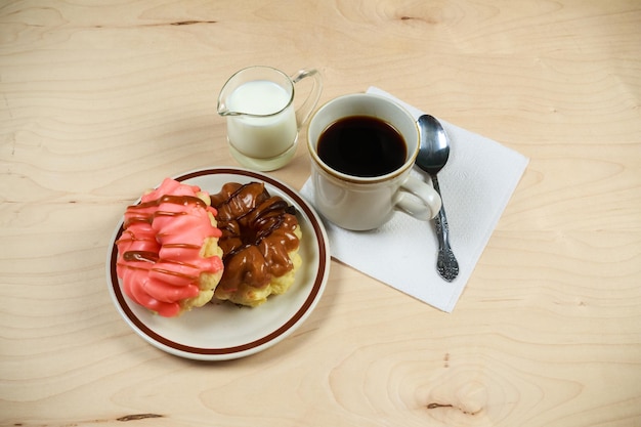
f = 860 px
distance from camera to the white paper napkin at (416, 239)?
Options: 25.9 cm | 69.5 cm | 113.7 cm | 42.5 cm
69.5 cm
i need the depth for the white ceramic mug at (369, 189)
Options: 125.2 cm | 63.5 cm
63.5 cm
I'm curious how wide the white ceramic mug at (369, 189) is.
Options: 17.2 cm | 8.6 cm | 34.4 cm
8.6 cm
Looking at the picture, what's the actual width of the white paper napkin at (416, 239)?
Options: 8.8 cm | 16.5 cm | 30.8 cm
16.5 cm
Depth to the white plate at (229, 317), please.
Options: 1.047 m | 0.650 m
0.650 m
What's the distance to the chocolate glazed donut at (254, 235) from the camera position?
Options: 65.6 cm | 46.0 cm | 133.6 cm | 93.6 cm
65.6 cm
